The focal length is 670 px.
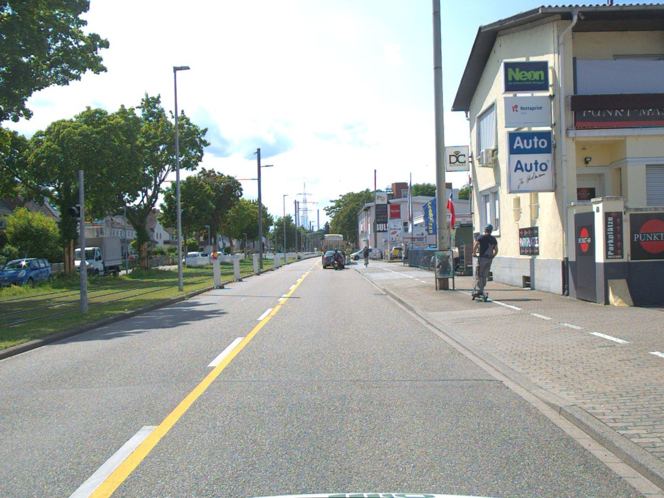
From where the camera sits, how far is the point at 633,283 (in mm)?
14990

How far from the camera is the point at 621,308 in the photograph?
45.7 ft

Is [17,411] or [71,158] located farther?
[71,158]

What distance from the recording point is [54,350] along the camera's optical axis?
37.0 ft

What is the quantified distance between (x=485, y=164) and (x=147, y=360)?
57.7ft

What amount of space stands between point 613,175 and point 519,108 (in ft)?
10.8

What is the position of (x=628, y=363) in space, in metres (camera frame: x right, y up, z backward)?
(3.60, -1.32, -8.07)

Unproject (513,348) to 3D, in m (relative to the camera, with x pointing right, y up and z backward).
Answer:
(2.71, -1.41, -9.94)

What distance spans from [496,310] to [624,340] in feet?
18.0

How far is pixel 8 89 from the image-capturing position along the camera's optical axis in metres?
22.9

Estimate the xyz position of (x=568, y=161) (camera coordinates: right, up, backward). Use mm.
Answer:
(6281, 2222, -17672)

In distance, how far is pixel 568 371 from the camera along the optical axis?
25.9 feet

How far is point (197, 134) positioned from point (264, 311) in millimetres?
42756

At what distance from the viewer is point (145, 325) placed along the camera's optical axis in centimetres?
1462

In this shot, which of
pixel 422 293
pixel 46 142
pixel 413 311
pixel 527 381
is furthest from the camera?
pixel 46 142

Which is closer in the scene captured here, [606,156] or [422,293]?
[606,156]

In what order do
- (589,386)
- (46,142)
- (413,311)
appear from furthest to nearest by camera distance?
1. (46,142)
2. (413,311)
3. (589,386)

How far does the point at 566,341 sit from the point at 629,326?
1803 mm

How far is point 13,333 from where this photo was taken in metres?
13.3

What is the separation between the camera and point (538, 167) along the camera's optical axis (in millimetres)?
18055

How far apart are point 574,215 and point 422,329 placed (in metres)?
6.30

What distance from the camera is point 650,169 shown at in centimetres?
1784
